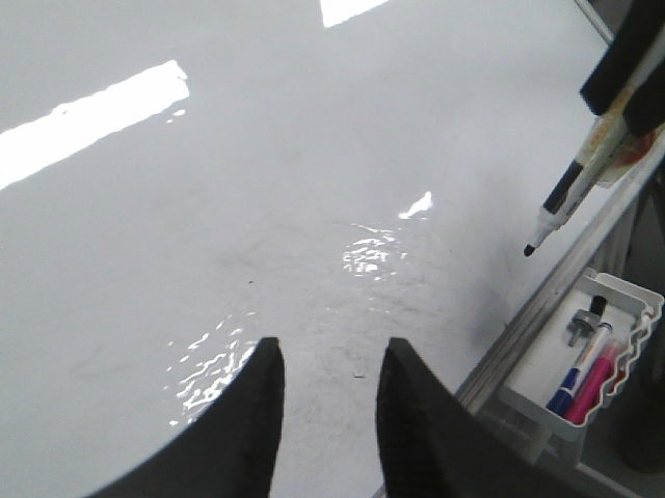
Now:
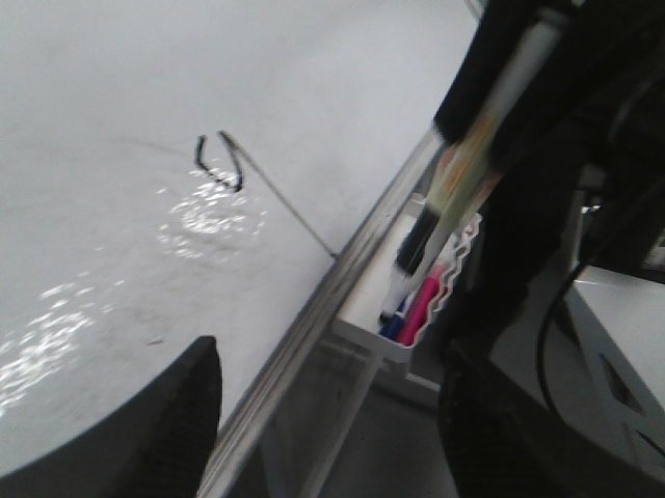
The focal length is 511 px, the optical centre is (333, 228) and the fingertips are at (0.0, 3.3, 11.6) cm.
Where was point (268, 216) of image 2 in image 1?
[444, 285]
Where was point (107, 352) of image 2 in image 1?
[327, 377]
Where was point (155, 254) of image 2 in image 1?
[359, 309]
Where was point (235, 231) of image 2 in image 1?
[418, 296]
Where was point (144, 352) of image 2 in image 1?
[352, 382]
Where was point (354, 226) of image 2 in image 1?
[523, 300]
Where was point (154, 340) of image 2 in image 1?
[358, 375]
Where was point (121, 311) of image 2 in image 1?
[336, 349]
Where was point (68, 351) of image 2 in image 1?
[302, 372]
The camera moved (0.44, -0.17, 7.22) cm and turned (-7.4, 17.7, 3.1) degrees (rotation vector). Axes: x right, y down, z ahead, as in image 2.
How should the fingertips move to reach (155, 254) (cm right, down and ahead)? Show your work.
In image 1: (359, 309)
Lens distortion: small
Corrected for the turn = (359, 309) rotated by (7.4, -17.7, -3.1) degrees = (201, 246)
Disparity in x = 201 - 155 = 46 px
Pixels from centre = 201 - 333 = -132 px
Depth = (focal length * move right - pixels from centre * move ahead) / disparity = (511 * 0.44 - (-132) * 7.22) / 46 = (224.84 - (-953.04)) / 46 = 1177.88 / 46 = 25.6 cm
Right of the camera = (x - centre x) * depth / focal length = (155 - 333) * 25.6 / 511 = -8.9 cm
Down from the camera = (y - centre y) * depth / focal length = (254 - 228) * 25.6 / 511 = 1.3 cm
From the fingertips = (right, down, depth) - fingertips = (-8.9, 1.3, 25.6) - (0.0, 3.3, 11.6) = (-8.9, -2.0, 14.0) cm
Would the fingertips close on that exact spot? no
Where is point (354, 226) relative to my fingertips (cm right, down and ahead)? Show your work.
In image 1: (523, 300)
Lens distortion: small
Corrected for the turn = (523, 300) rotated by (7.4, -17.7, -3.1) degrees = (358, 225)
Disparity in x = 358 - 354 = 4 px, too small to triangulate
Depth by eye ≈ 35.9 cm
Right of the camera = (x - centre x) * depth / focal length = (354 - 333) * 35.9 / 511 = 1.5 cm
Down from the camera = (y - centre y) * depth / focal length = (226 - 228) * 35.9 / 511 = -0.1 cm
From the fingertips = (right, down, depth) - fingertips = (1.5, -0.1, 35.9) - (0.0, 3.3, 11.6) = (1.5, -3.4, 24.3) cm
Would the fingertips close on that exact spot? no
